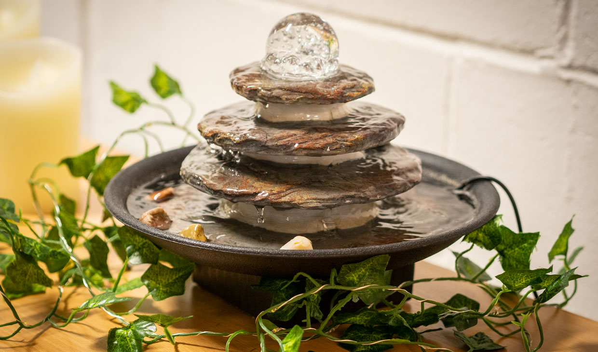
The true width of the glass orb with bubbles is 2.1 inches.
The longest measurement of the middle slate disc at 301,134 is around 5.6 inches.
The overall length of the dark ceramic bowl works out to 10.1 inches.
